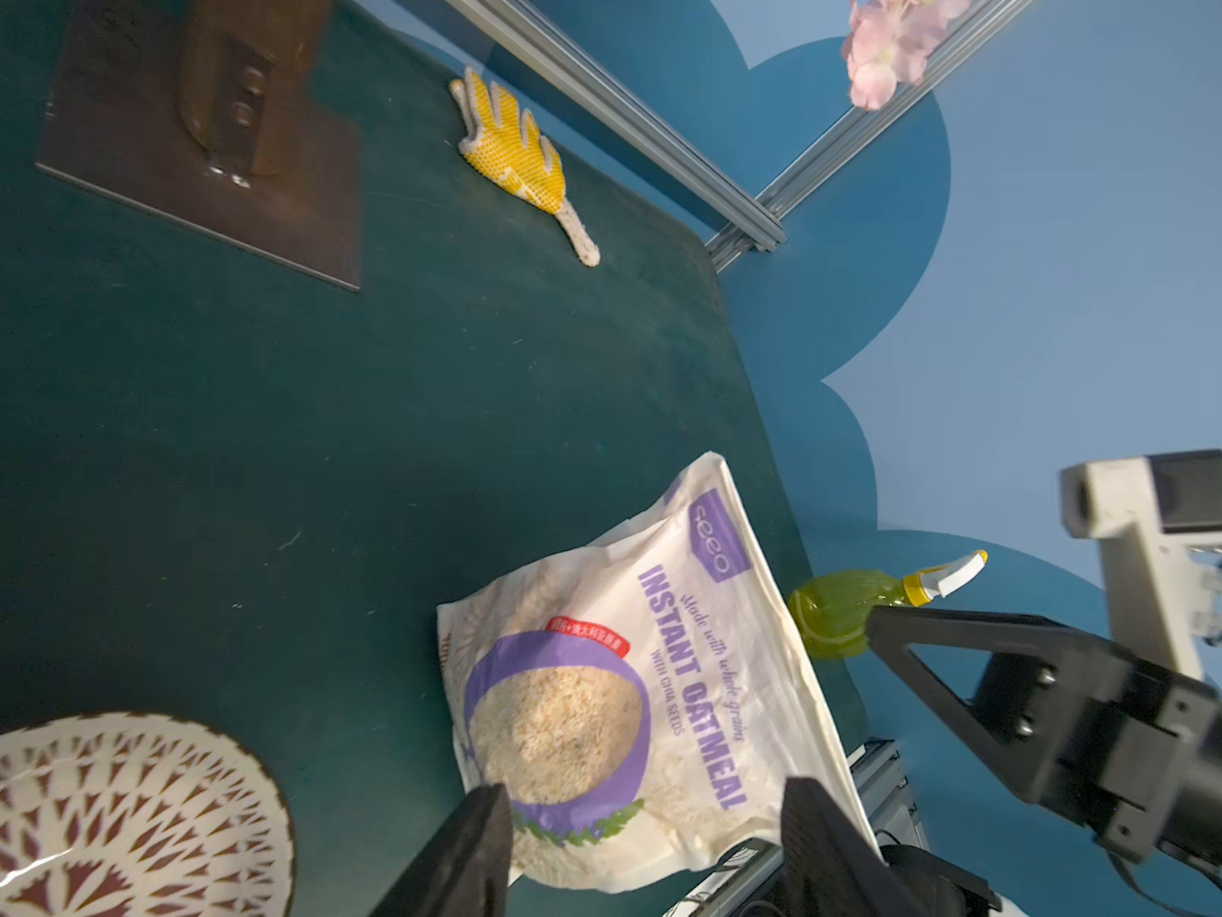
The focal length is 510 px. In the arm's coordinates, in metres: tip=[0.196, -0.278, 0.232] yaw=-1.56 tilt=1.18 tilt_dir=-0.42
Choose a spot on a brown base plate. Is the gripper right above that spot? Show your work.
Brown base plate: pixel (120, 147)
Spot straight below the gripper: (301, 801)
Gap right in the image ~ -0.164 m
Gap up in the image ~ 0.270 m
Image right, in the arm's axes = (cos(yaw), sin(yaw)) = (cos(-1.56), sin(-1.56)) = (0.011, -1.000)
Image up, in the arm's axes = (-sin(yaw), cos(yaw)) = (1.000, 0.011)
Move = gap right * image right + gap up * image up = -0.164 * (0.011, -1.000) + 0.270 * (1.000, 0.011) = (0.268, 0.167) m
Goal = tip + move = (0.196, -0.278) + (0.268, 0.167) = (0.464, -0.111) m
Length of the move = sqrt(0.268**2 + 0.167**2) = 0.316 m
Lined up (within 0.02 m)? 0.316 >= 0.02, so no
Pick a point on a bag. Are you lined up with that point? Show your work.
Bag: pixel (639, 708)
Spot straight below the gripper: (301, 801)
Gap right in the image ~ 0.078 m
Gap up in the image ~ 0.030 m
Image right, in the arm's axes = (cos(yaw), sin(yaw)) = (cos(-1.56), sin(-1.56)) = (0.011, -1.000)
Image up, in the arm's axes = (-sin(yaw), cos(yaw)) = (1.000, 0.011)
Move = gap right * image right + gap up * image up = 0.078 * (0.011, -1.000) + 0.030 * (1.000, 0.011) = (0.031, -0.078) m
Goal = tip + move = (0.196, -0.278) + (0.031, -0.078) = (0.227, -0.356) m
Length of the move = sqrt(0.031**2 + (-0.078)**2) = 0.084 m
Lined up (within 0.02 m)? 0.084 >= 0.02, so no
